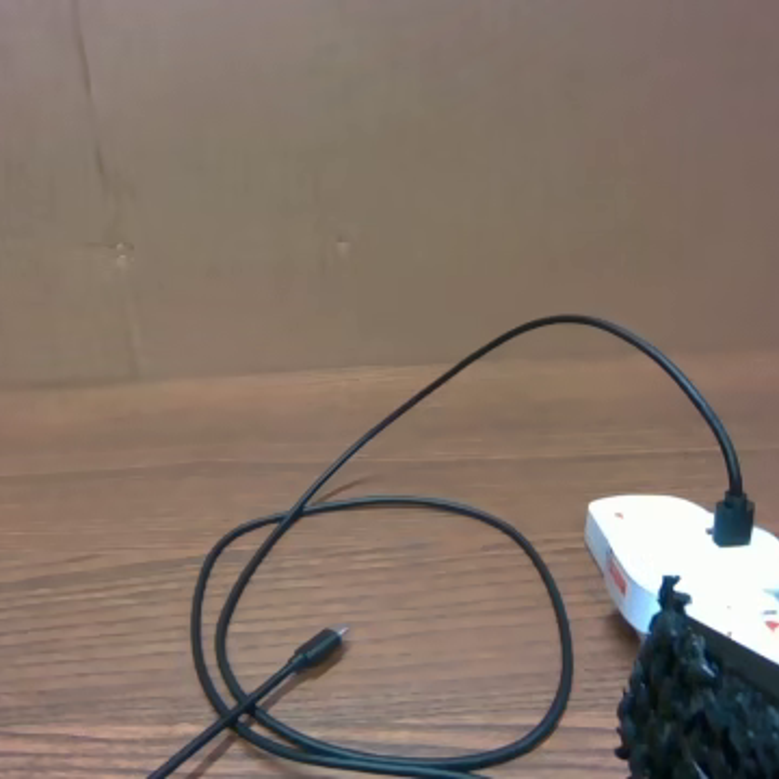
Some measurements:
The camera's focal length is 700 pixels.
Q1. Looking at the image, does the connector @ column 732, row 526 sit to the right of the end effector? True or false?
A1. true

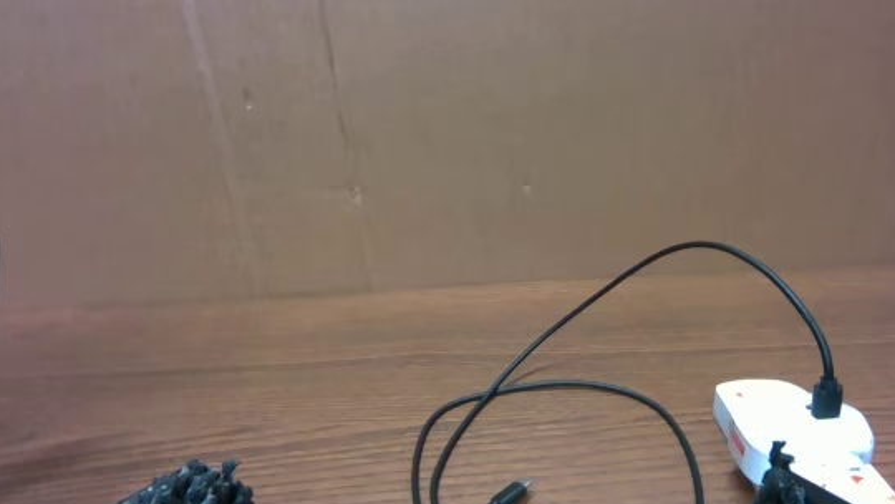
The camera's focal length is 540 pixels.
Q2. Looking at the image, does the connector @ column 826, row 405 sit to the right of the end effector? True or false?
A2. true

